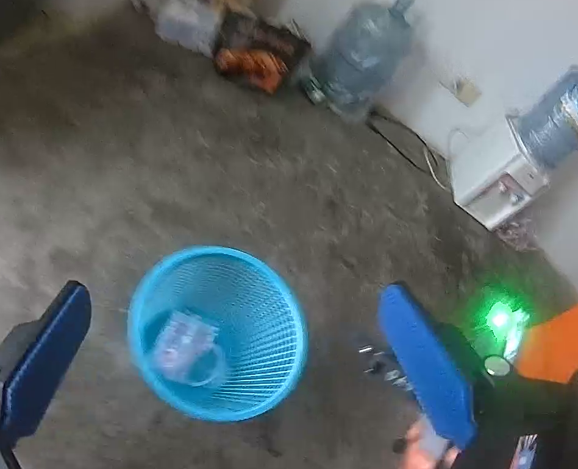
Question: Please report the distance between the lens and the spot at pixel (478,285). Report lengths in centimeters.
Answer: 123.8

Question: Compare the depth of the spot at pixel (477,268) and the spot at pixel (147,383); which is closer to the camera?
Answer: spot at pixel (147,383)

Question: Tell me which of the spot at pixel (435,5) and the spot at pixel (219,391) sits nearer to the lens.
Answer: spot at pixel (219,391)

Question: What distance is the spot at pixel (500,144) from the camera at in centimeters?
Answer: 131.2

